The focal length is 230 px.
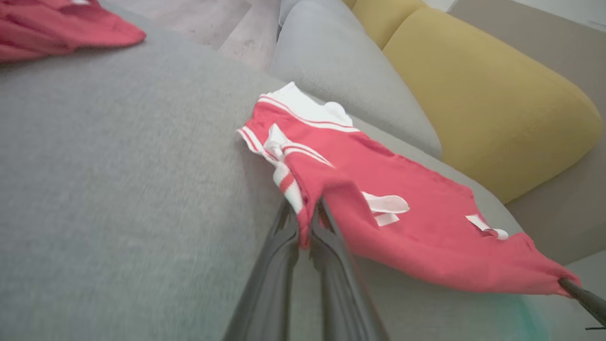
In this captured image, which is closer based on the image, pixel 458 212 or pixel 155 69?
pixel 155 69

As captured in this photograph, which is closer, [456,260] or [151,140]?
[151,140]

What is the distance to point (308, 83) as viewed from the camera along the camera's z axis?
56.3 cm

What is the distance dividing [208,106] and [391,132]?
0.54 metres

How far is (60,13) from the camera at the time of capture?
0.19 meters

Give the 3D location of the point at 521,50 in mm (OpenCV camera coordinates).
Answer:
(971, -580, 971)

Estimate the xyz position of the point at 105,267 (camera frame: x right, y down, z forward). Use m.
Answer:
(-0.112, 0.049, 0.126)

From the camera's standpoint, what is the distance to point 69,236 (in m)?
0.12

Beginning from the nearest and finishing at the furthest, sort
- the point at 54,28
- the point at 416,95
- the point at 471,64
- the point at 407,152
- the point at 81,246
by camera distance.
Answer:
the point at 81,246 → the point at 54,28 → the point at 407,152 → the point at 471,64 → the point at 416,95

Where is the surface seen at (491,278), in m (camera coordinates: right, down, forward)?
(0.185, 0.096, 0.219)

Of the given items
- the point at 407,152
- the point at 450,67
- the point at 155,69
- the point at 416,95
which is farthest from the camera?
the point at 416,95

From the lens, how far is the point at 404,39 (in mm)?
1282

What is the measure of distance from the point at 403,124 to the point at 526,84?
1.260ft

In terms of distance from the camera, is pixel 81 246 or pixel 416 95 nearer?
pixel 81 246

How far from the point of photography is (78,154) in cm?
15.2

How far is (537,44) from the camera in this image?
91.6 cm

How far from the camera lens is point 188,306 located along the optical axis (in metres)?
0.14

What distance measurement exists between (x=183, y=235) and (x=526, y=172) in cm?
94.5

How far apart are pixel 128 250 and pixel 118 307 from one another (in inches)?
1.24

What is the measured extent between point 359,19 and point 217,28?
1.29m

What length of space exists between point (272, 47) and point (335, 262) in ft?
5.51

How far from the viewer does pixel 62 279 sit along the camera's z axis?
115 mm

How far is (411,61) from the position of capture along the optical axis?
3.765 feet
